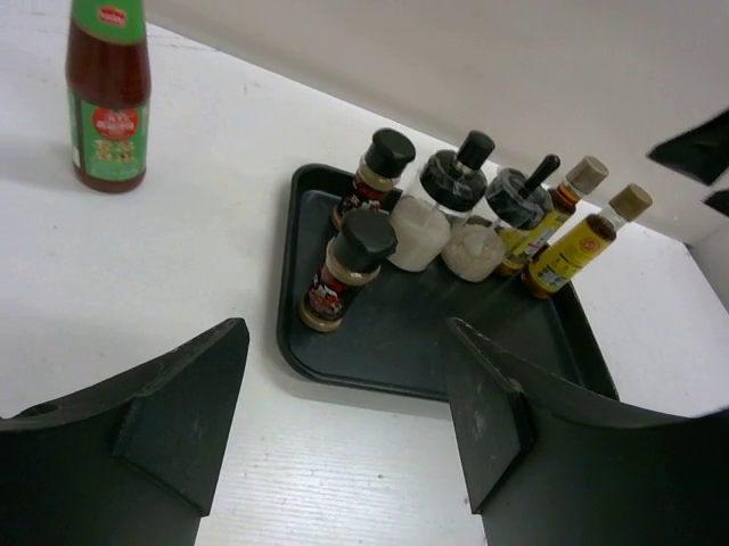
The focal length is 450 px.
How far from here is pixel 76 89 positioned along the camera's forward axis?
29.0cm

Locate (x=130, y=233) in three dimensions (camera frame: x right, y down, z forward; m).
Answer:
(-0.176, -0.036, 0.344)

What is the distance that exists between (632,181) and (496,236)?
1.535ft

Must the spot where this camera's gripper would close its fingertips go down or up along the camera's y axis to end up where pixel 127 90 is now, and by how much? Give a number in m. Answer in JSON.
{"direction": "up", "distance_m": 0.144}

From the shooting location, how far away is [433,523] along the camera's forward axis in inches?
11.98

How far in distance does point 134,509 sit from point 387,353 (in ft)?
1.006

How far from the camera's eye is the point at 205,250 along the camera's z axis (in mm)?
363

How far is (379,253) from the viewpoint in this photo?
29.0cm

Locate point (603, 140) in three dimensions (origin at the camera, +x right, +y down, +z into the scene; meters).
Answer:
(0.382, -0.215, 0.680)

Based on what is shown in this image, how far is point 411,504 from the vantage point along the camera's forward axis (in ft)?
1.005

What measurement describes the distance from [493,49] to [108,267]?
1.744 feet

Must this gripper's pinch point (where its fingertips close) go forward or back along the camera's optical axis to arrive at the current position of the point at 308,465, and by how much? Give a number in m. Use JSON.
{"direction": "forward", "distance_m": 0.144}

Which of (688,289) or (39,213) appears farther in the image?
(688,289)

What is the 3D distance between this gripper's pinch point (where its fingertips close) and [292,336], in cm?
20.4

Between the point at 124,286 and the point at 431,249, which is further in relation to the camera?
the point at 431,249

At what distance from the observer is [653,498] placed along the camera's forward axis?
0.159 ft

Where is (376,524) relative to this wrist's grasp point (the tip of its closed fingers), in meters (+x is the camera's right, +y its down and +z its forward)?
(0.018, 0.144, 0.139)

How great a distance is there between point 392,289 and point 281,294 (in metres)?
0.124

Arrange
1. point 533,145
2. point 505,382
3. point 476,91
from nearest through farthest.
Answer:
point 505,382, point 476,91, point 533,145

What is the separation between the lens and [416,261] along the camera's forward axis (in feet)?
1.426

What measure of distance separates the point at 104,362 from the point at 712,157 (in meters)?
0.450

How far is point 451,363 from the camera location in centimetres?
13.2

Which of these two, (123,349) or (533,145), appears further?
(533,145)

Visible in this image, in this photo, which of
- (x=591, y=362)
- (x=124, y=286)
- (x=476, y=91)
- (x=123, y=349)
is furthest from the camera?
(x=476, y=91)

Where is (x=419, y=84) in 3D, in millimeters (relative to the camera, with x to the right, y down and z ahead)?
(89, -273, 620)

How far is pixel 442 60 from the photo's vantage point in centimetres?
59.2

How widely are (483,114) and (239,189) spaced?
0.410 metres
